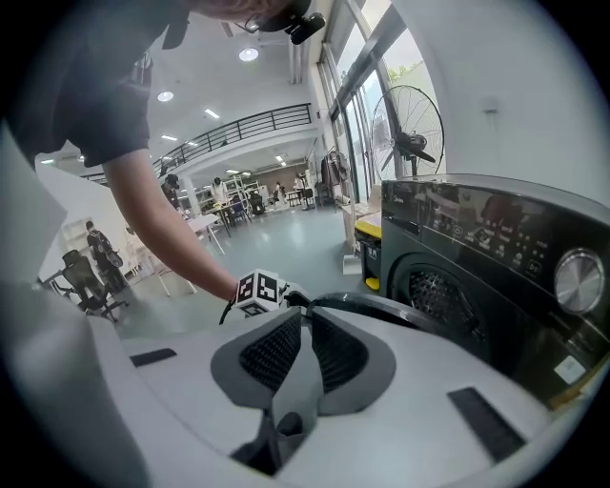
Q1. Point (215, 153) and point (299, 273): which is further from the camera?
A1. point (215, 153)

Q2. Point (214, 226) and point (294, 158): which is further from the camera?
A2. point (294, 158)

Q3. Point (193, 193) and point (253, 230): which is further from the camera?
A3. point (193, 193)

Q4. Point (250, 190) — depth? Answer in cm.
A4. 485

